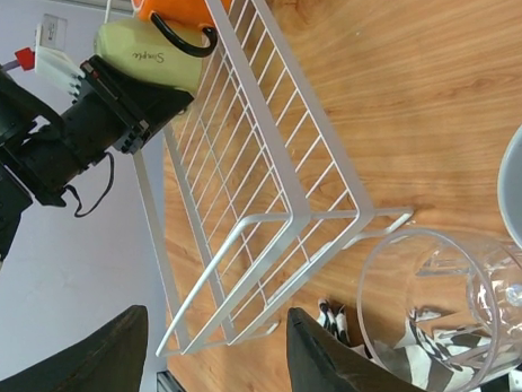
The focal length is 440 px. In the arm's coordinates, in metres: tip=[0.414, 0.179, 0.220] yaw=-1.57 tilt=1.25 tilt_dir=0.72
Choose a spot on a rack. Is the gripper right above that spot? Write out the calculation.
Rack: pixel (289, 166)
Going straight down, the gripper lands at: (514, 287)
Offset right in the picture: about -0.103 m
Offset up in the picture: about 0.070 m
Picture right, in the arm's axes = (cos(yaw), sin(yaw)) = (cos(-1.57), sin(-1.57)) = (0.001, -1.000)
Picture up, in the arm's axes = (-sin(yaw), cos(yaw)) = (1.000, 0.001)
Move = offset right * picture right + offset up * picture up = -0.103 * (0.001, -1.000) + 0.070 * (1.000, 0.001) = (0.070, 0.103) m
Goal = tip + move = (0.414, 0.179) + (0.070, 0.103) = (0.484, 0.282) m
Distance to move = sqrt(0.070^2 + 0.103^2) = 0.125 m
Lined up (within 0.02 m)? 0.125 >= 0.02, so no
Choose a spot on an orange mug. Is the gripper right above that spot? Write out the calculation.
Orange mug: pixel (184, 8)
Going straight down, the gripper lands at: (514, 287)
Offset right in the picture: about -0.289 m
Offset up in the picture: about 0.249 m
Picture right, in the arm's axes = (cos(yaw), sin(yaw)) = (cos(-1.57), sin(-1.57)) = (0.001, -1.000)
Picture up, in the arm's axes = (-sin(yaw), cos(yaw)) = (1.000, 0.001)
Move = offset right * picture right + offset up * picture up = -0.289 * (0.001, -1.000) + 0.249 * (1.000, 0.001) = (0.249, 0.289) m
Goal = tip + move = (0.414, 0.179) + (0.249, 0.289) = (0.663, 0.468) m
Distance to move = sqrt(0.249^2 + 0.289^2) = 0.381 m
Lined up (within 0.02 m)? 0.381 >= 0.02, so no
